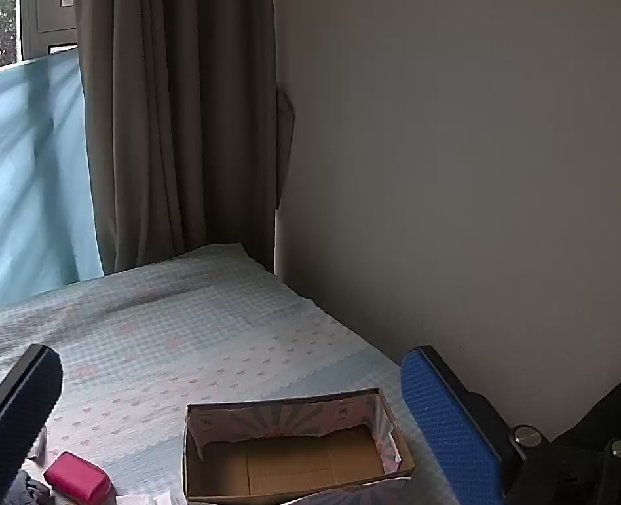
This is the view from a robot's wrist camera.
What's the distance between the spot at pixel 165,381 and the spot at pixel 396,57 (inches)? 32.6 inches.
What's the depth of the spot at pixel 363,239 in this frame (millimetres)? 1040 millimetres.
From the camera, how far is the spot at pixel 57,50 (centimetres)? 83.7 centimetres.
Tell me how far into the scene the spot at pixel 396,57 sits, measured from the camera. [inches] 30.6 inches.
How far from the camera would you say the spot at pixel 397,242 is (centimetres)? 95.2 centimetres.
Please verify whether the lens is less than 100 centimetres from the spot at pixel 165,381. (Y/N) Y.
